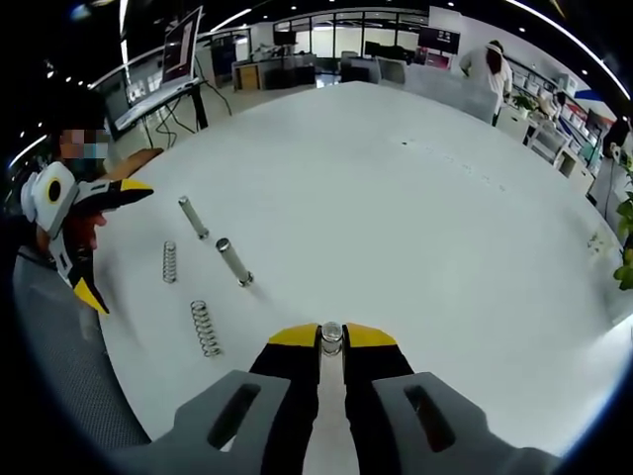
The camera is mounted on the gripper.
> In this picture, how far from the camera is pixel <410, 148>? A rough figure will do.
~36 cm
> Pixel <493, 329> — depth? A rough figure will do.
~14 cm
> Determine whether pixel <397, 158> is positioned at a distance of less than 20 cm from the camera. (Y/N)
N
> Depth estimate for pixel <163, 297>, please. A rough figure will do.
~17 cm
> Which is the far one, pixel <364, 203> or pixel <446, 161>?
Pixel <446, 161>
